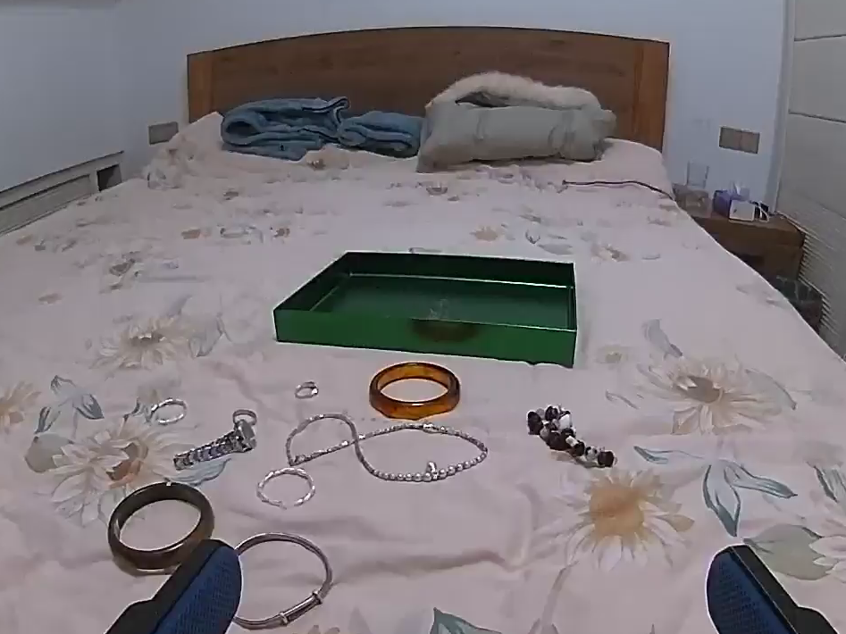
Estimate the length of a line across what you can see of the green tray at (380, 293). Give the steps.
Actual size ≈ 31.7 cm
Edges: (297, 291), (575, 315)
Apparent size = √((575 − 297)² + (315 − 291)²) = 279 px
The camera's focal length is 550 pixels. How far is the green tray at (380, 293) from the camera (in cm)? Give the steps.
Depth = focal length × actual size / apparent size = 550 × 31.7 / 279 = 62.5 cm
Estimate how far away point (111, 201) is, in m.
1.30
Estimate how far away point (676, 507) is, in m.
0.34
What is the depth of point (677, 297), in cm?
66.8
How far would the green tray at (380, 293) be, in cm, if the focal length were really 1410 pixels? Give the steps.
Depth = focal length × actual size / apparent size = 1410 × 31.7 / 279 = 160.2 cm
